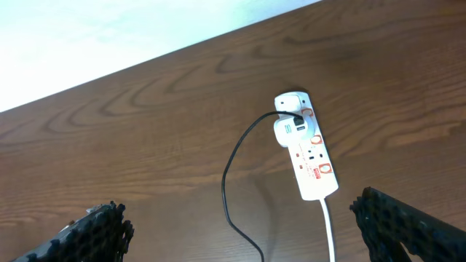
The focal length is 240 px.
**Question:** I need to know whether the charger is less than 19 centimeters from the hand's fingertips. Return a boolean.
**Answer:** False

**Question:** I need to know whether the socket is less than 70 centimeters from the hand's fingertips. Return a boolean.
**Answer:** True

